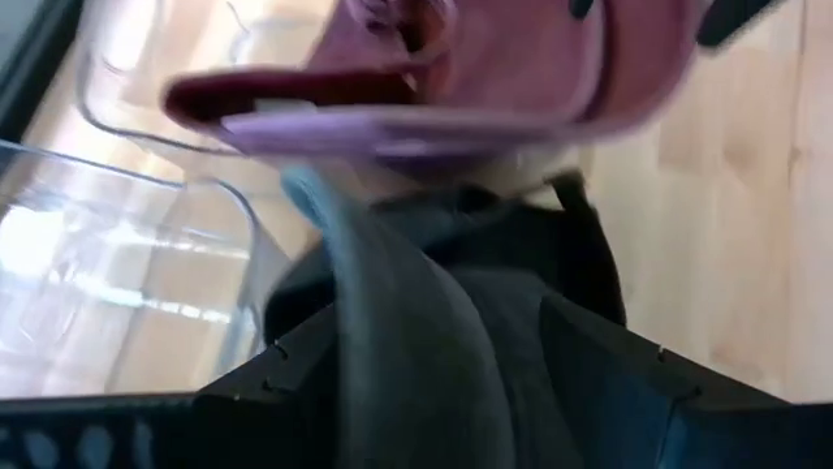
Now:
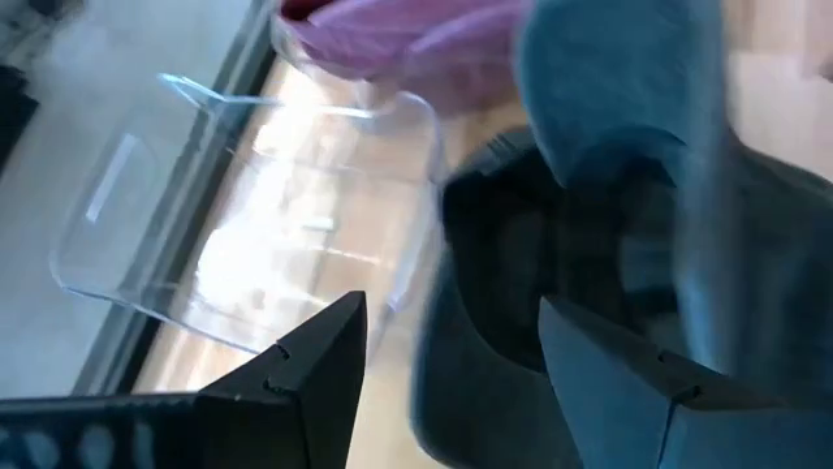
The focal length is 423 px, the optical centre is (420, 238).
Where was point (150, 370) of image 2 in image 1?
out of view
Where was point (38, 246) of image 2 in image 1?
out of view
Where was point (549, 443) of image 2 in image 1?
out of view
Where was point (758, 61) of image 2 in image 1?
[624, 143]
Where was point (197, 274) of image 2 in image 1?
out of view
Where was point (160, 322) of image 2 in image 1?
out of view
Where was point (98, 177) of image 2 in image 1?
out of view
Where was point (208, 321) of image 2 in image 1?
out of view
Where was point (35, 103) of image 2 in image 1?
out of view
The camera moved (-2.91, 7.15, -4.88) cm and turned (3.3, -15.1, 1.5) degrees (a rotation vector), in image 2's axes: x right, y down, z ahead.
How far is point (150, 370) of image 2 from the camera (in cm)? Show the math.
In image 1: out of view, so can't triangulate
Depth by eye: about 36.4 cm
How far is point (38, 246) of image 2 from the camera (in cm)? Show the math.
In image 1: out of view, so can't triangulate
Depth by eye: about 183.3 cm
